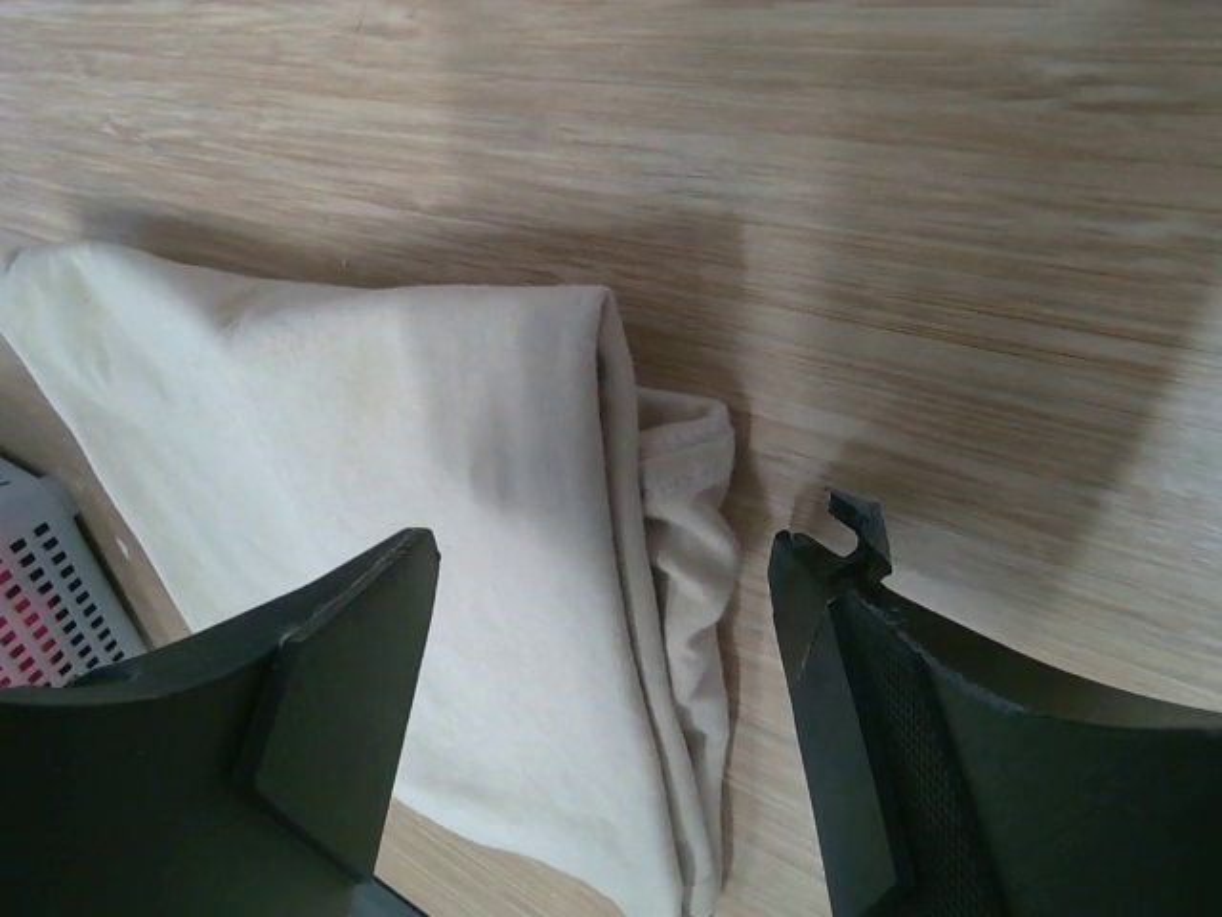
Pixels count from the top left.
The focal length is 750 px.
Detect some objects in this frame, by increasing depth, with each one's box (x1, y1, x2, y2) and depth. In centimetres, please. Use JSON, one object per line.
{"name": "white cloth", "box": [0, 245, 737, 917], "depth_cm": 20.9}
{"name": "white plastic basket", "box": [0, 460, 145, 688], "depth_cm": 41.9}

